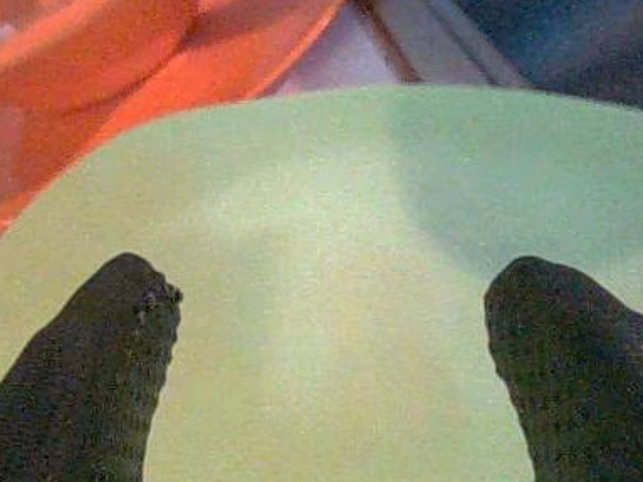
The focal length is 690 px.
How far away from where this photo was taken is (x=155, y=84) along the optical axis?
0.272 metres

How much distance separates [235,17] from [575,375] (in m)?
0.240

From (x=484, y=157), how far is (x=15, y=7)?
0.815 feet

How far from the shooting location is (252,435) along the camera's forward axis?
0.160 metres

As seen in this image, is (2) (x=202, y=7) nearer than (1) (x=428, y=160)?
No

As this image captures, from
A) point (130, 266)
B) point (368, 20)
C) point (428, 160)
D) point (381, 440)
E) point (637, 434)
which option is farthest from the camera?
point (368, 20)

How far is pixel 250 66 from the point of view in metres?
0.256

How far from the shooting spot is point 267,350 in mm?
174

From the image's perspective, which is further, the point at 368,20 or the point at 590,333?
the point at 368,20

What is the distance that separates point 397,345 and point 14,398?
0.351 feet

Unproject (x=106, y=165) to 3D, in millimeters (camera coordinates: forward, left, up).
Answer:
(215, 70, 24)

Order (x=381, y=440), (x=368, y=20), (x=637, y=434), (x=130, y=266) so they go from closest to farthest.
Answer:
(x=637, y=434) < (x=130, y=266) < (x=381, y=440) < (x=368, y=20)

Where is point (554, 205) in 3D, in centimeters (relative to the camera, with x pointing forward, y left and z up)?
(16.2, -5.4, 0.8)

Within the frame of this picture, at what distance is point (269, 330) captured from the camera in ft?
0.585

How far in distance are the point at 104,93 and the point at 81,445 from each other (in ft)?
0.723

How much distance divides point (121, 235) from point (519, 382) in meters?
0.144

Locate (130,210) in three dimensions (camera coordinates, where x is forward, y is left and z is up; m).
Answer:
(0.209, 0.060, 0.009)

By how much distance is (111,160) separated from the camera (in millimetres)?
215

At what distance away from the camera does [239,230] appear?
0.199 metres

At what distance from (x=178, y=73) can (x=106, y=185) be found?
3.10 inches

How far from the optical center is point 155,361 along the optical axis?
0.090 meters

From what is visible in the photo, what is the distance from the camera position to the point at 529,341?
0.301 ft

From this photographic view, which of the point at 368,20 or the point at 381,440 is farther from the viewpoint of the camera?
the point at 368,20
